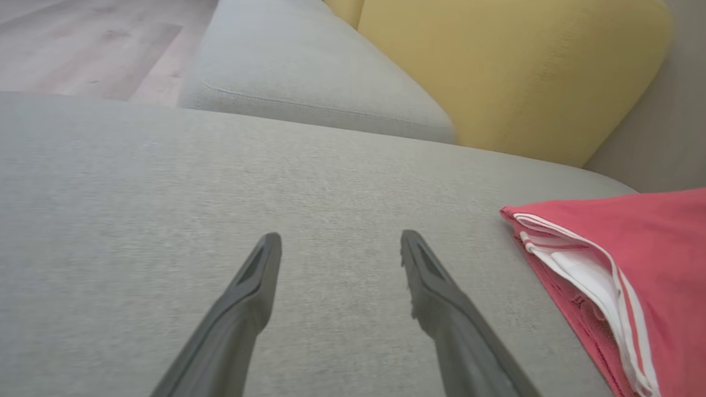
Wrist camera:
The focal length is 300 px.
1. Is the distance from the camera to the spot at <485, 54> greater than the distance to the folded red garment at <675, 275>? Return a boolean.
true
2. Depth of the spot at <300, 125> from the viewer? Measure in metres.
Close to 0.377 m.
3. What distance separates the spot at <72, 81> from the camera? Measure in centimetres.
Roughly 104.1 cm.
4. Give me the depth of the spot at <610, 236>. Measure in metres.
That's 0.260 m.
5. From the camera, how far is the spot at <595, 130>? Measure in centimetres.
Approximately 66.8 cm.
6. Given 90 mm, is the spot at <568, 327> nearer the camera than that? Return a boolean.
false
